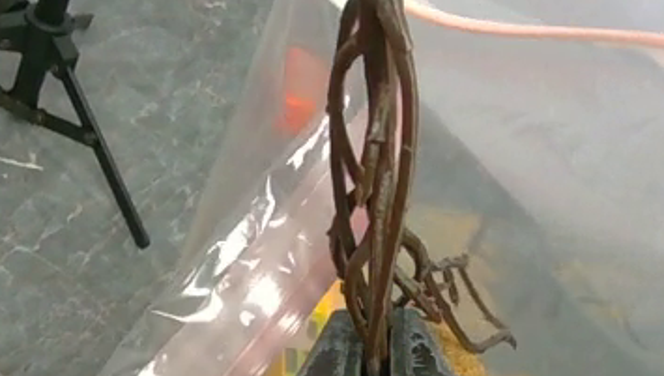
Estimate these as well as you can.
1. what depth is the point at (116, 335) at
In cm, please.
The depth is 41.0cm.
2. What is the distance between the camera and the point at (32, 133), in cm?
Roughly 47.3cm from the viewpoint.
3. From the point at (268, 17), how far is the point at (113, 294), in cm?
approx 31.6cm
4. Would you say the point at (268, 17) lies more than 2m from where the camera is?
No
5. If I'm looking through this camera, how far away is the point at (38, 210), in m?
Somewhere near 0.440m.
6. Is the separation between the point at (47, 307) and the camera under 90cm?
Yes
